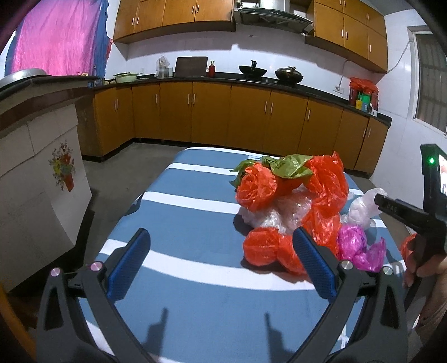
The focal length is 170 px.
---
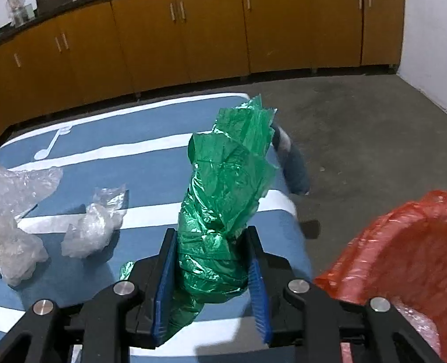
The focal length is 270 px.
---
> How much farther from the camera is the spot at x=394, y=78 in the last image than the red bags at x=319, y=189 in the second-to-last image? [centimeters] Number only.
139.2
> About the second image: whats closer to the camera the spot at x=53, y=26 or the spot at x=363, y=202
spot at x=363, y=202
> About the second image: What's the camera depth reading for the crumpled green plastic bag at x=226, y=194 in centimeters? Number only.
10.8
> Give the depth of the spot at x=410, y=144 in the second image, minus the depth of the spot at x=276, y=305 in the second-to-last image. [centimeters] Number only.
91.5
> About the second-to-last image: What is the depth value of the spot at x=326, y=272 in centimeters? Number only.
6.5
